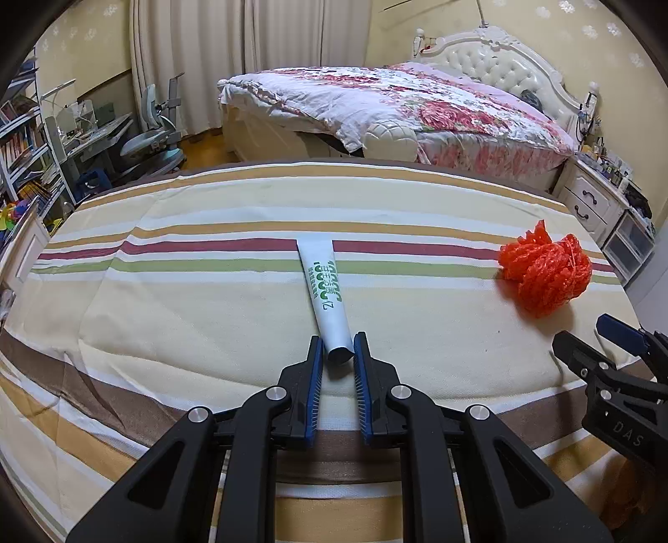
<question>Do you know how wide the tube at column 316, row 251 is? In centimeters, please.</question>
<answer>1.6 centimeters</answer>
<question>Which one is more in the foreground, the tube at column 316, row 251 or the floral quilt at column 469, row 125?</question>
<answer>the tube</answer>
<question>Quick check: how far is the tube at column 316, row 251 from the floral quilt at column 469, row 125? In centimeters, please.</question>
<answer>62.4 centimeters</answer>
